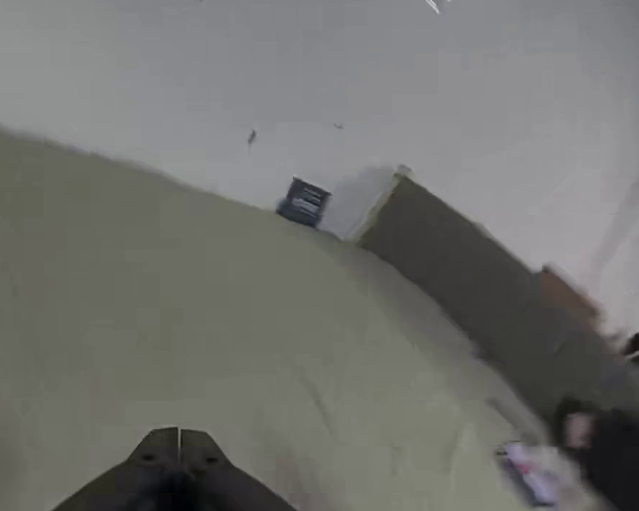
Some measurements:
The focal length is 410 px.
Question: How far is the surface at (507, 351) from the surface at (242, 273)?
Answer: 767 millimetres

Question: Using depth, how far is the surface at (459, 439) from the surface at (214, 208)?
Answer: 793 millimetres

Question: Okay, the surface at (149, 158) versus the surface at (18, 111): which one's closer to the camera?
Answer: the surface at (18, 111)

Question: Say the depth of the surface at (64, 30).
Answer: 718 millimetres

Question: camera to the surface at (459, 439) distance pls
Answer: 686 millimetres

Question: Find the depth of the surface at (214, 208).
Answer: 1053 millimetres

Question: how far away is the surface at (242, 273) from the camera in this shot
Answer: 779 millimetres

